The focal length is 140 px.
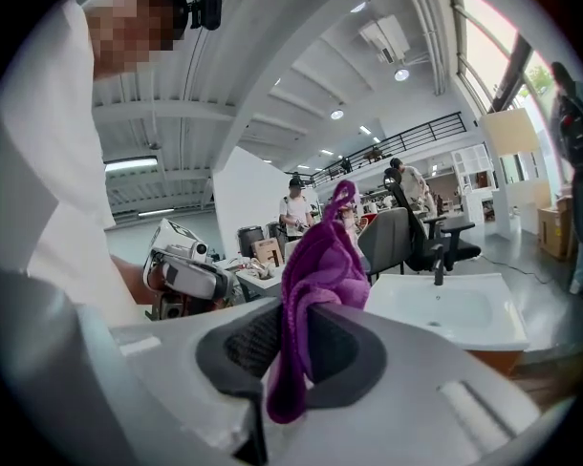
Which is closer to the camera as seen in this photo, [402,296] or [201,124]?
[402,296]

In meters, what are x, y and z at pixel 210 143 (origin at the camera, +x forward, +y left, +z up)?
(2.177, 1.492, 1.616)

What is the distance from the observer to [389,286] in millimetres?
619

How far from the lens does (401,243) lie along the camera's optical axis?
0.896 metres

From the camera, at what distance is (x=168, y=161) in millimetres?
2224

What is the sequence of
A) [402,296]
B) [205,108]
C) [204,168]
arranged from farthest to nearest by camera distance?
1. [204,168]
2. [205,108]
3. [402,296]

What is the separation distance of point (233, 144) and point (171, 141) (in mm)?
1095

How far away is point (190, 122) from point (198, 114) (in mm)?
491

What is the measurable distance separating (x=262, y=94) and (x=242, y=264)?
6.433ft

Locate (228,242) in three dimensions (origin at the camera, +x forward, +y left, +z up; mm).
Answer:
(3027, 1369, -206)

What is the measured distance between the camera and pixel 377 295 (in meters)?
0.588

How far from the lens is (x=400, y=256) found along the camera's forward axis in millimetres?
920

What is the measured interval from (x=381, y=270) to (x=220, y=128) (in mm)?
2829

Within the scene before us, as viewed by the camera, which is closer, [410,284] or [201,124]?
[410,284]

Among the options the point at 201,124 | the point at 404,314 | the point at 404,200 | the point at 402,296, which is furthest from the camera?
the point at 201,124

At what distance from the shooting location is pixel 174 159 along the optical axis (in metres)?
2.236

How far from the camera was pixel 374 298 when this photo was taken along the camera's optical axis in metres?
0.578

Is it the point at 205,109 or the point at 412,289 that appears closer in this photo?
the point at 412,289

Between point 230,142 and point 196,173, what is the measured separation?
1548 millimetres

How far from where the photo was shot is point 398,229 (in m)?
0.863

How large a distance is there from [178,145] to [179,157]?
38.8cm

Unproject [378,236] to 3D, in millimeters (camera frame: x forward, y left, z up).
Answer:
(861, -574, -26)

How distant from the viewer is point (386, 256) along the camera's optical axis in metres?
0.905
